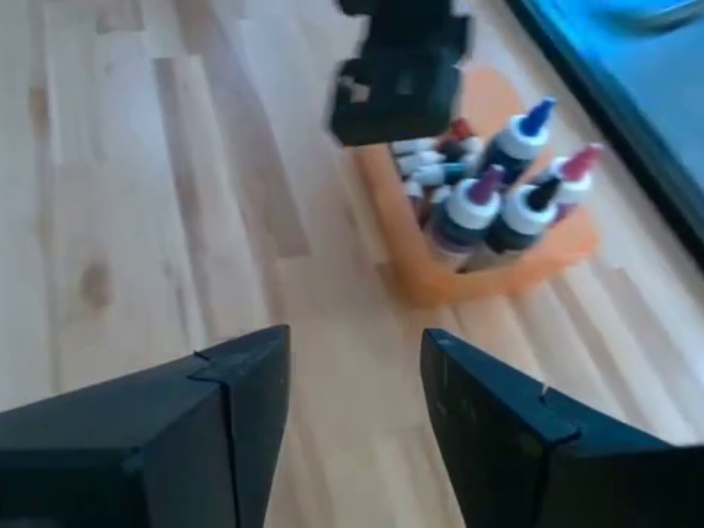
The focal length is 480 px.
Compute the depth of point [211, 235] in camera coordinates. Answer in centimetres. A rough figure will do. approximately 35 centimetres
What's the camera's distance to point [200, 60] in centimetres? A rough figure will do. approximately 43 centimetres
i need the depth for point [285, 264]
Answer in centimetres. A rough figure will do. approximately 35 centimetres
Based on this photo, what's the distance between point [41, 275] and point [317, 423] in centimetres? A rough figure will do. approximately 21 centimetres
how far away is point [41, 275] from the camera in this shot
Answer in centimetres. A rough figure will do. approximately 31 centimetres
From the camera, how far is point [91, 263] in centimetres? A rough figure will do. approximately 32 centimetres
I want to know how far point [317, 423] is from the camera. Answer in centimetres. A rough figure will do. approximately 30 centimetres
